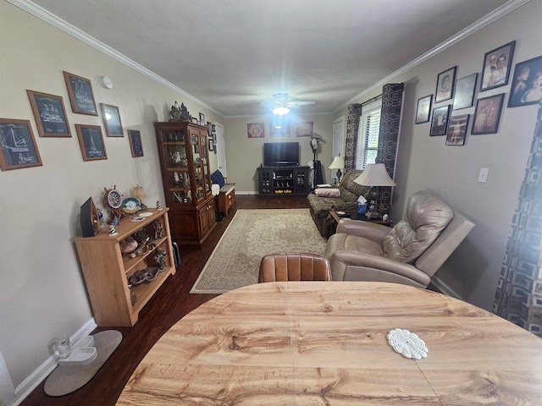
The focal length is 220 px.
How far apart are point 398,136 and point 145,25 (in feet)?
9.86

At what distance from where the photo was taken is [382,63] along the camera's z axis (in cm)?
261

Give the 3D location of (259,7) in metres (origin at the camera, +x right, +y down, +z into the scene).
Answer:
(-0.08, -1.33, 1.51)

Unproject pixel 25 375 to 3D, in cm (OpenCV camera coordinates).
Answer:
(-155, 109, 140)

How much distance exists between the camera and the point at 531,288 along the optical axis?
1.30m

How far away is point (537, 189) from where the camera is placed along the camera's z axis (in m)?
1.26

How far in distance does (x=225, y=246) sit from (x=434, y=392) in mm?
2918

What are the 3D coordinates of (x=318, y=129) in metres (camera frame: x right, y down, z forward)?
(1.39, -2.13, 6.45)

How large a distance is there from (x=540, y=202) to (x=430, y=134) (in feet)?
4.45

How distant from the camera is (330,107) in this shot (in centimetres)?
570

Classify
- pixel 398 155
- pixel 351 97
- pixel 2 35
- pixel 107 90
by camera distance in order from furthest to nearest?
pixel 351 97 > pixel 398 155 > pixel 107 90 > pixel 2 35

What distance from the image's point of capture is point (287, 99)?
165 inches

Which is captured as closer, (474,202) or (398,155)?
(474,202)

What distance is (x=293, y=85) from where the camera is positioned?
342 cm

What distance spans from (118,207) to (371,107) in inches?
155

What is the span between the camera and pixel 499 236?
5.51ft

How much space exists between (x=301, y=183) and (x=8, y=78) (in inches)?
228

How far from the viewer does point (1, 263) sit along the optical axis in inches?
50.0

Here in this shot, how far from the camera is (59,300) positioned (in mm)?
1618

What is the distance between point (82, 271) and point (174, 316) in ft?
2.72

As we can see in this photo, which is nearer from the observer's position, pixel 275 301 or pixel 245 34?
pixel 275 301

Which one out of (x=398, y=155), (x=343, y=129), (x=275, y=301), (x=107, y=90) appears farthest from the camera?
(x=343, y=129)

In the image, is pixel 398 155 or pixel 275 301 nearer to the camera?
pixel 275 301
